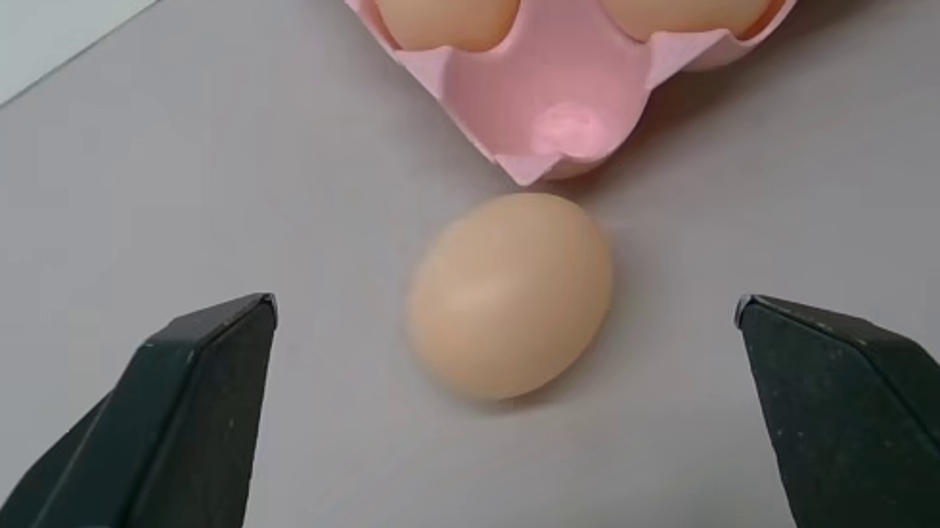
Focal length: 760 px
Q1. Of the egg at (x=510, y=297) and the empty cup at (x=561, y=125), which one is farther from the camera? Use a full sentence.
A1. Of the empty cup at (x=561, y=125) and the egg at (x=510, y=297), the more remote from the camera is the empty cup.

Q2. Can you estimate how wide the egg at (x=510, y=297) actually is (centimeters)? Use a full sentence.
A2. The estimated width of the egg at (x=510, y=297) is 4 cm.

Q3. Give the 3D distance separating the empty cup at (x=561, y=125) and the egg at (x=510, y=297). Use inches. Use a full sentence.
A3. A string stretched from the empty cup at (x=561, y=125) to the egg at (x=510, y=297) would measure 3 in.

